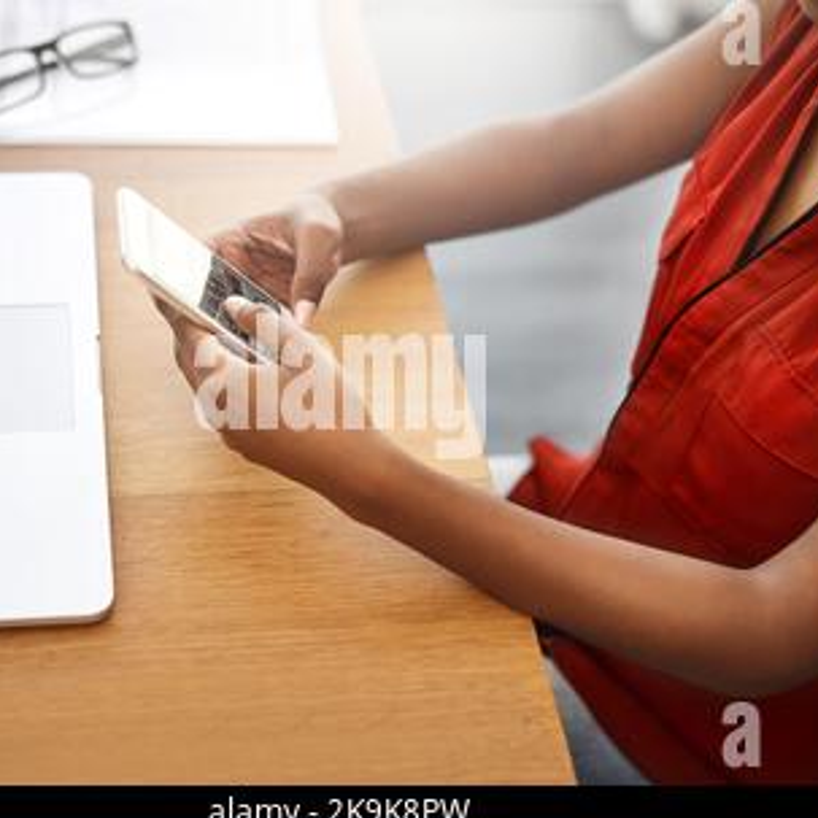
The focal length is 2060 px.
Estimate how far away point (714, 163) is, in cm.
127.8
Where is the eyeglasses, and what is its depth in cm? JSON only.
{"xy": [39, 60], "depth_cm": 134.9}
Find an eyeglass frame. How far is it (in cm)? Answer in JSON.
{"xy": [39, 66], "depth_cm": 134.9}
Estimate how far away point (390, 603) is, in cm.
108.1
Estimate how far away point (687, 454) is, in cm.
125.1
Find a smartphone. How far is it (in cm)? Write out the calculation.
Pixel: (187, 274)
Opposite edges: (117, 203), (271, 355)
Apparent size = √((271 - 117)² + (355 - 203)²) = 216 px
Physical size ≈ 11.6 cm
Distance from the camera = focal length × physical size / apparent size = 2060 × 11.6 / 216 = 110.6 cm
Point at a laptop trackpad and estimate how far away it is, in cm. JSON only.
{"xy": [1, 371], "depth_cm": 114.3}
